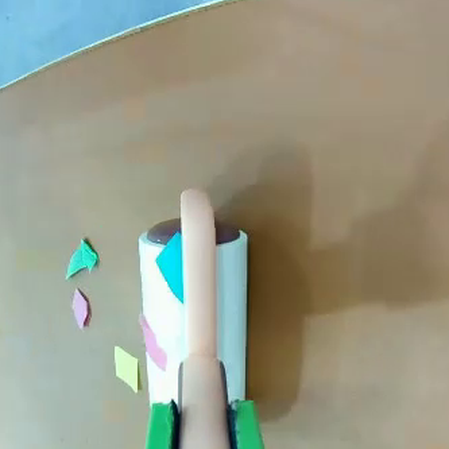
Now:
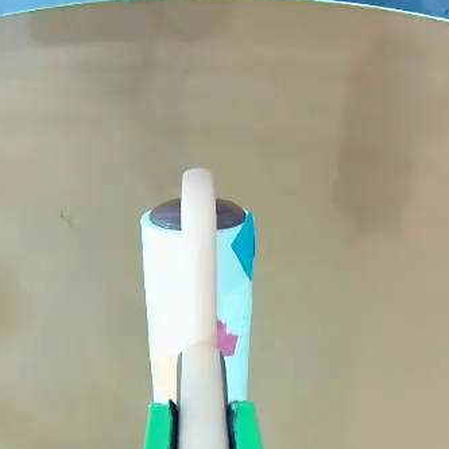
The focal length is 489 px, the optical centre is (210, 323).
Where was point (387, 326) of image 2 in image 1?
[95, 364]
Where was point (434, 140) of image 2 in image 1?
[75, 175]
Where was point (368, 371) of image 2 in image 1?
[98, 407]
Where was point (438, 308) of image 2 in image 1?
[118, 342]
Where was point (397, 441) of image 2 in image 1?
out of view
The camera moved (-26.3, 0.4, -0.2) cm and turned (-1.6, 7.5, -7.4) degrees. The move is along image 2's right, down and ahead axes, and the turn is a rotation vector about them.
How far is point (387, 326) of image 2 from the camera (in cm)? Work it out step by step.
Same point in image 1: (95, 364)
Lens distortion: too large to triangulate
Depth: about 34.2 cm
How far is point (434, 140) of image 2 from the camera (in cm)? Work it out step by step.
Same point in image 1: (75, 175)
Lens distortion: too large to triangulate
Depth: about 28.7 cm
